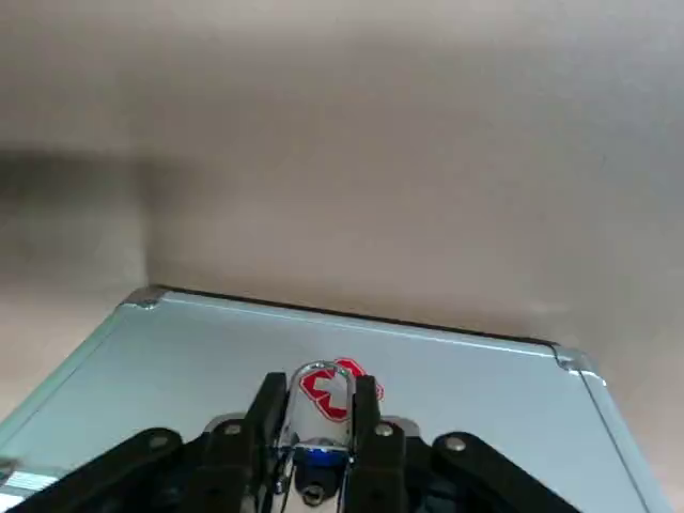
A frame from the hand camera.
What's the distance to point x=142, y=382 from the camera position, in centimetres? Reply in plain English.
In this image, the depth of point x=142, y=382 is roughly 16.8 centimetres.

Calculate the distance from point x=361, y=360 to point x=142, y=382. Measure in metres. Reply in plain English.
The distance separating point x=361, y=360 and point x=142, y=382 is roughly 0.093 metres.

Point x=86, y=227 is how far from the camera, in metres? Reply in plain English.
Measured from the camera, point x=86, y=227 is 0.225 metres away.

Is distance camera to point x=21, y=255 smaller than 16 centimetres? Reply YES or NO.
NO

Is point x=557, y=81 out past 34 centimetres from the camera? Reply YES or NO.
NO

